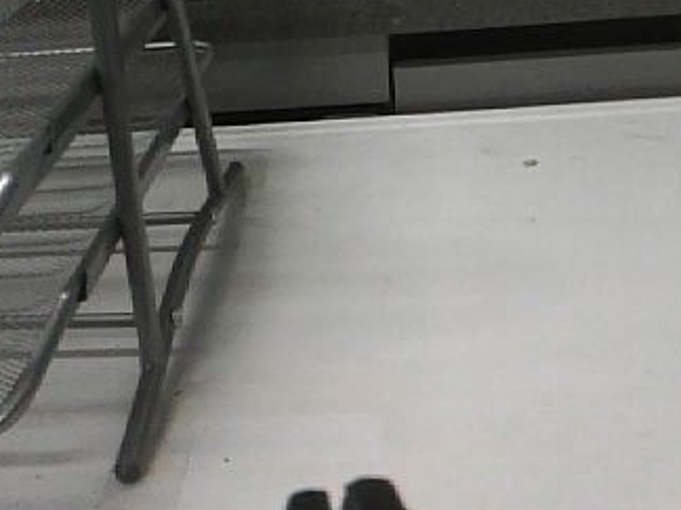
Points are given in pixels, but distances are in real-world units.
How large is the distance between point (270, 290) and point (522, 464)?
0.566ft

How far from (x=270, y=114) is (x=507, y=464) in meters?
0.378

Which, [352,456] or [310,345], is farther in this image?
[310,345]

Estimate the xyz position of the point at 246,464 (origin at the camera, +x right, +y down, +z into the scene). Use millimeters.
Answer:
(-36, 81, 394)

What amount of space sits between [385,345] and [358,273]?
66 mm

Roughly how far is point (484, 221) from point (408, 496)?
214 mm

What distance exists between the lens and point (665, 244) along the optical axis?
0.514 m

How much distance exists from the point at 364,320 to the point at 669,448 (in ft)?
0.495

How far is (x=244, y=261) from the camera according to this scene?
0.535 meters

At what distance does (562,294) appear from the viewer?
482 millimetres

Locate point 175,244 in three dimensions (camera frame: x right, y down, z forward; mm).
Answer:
(-86, -5, 540)

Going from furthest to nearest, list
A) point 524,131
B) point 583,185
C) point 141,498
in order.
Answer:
point 524,131 → point 583,185 → point 141,498

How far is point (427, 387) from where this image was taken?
42.9 cm

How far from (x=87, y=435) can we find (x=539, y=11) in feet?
1.285

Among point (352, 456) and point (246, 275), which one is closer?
point (352, 456)

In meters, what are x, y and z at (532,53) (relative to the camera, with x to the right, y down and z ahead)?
(0.126, -0.132, 0.686)

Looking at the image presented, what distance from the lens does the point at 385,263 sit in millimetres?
521

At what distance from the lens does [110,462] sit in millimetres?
401

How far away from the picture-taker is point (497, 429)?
40.1 cm

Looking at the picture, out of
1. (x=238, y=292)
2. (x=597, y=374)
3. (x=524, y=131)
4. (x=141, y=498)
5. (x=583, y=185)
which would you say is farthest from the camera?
(x=524, y=131)

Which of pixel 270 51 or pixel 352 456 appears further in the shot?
pixel 270 51

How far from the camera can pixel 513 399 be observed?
41.6 centimetres

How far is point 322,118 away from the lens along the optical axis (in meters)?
0.701
